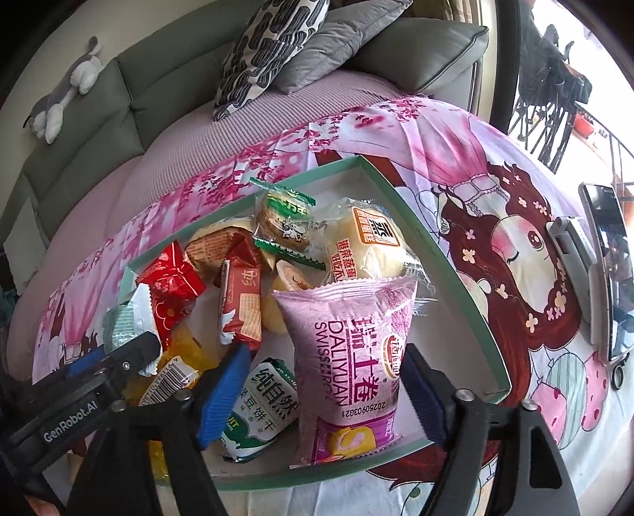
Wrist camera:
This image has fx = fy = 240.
- the camera and point column 427, row 238 more than 21 centimetres apart? (yes/no)
- no
- How far does point column 149, row 156 sit from point column 126, row 197?
- 19.1 centimetres
- Point column 126, row 197 is how far from the camera?
- 39.7 centimetres
